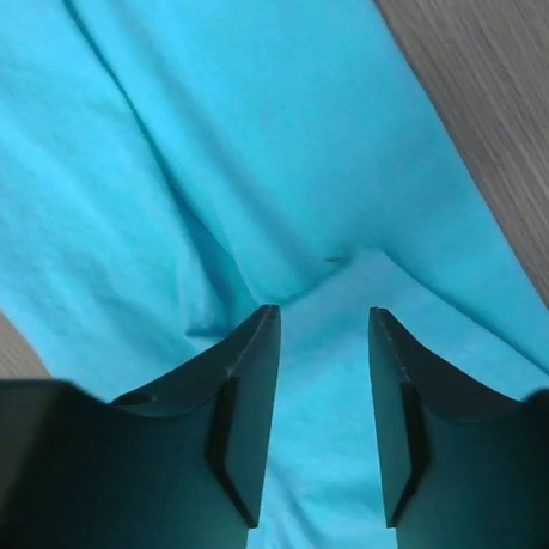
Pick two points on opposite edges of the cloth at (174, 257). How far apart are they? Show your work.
Real size ≈ 20.4 cm
Opposite edges: (29, 341), (433, 110)
Size in the image = √((433 − 29)² + (341 − 110)²) = 465 px
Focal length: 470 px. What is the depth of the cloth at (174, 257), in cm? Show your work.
Depth = focal length × real size ÷ size in the image = 470 × 20.4 ÷ 465 = 20.6 cm
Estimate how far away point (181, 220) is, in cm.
20.0
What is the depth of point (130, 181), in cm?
19.4
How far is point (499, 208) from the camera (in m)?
0.211
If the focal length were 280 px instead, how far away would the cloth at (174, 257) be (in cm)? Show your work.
Depth = focal length × real size ÷ size in the image = 280 × 20.4 ÷ 465 = 12.3 cm
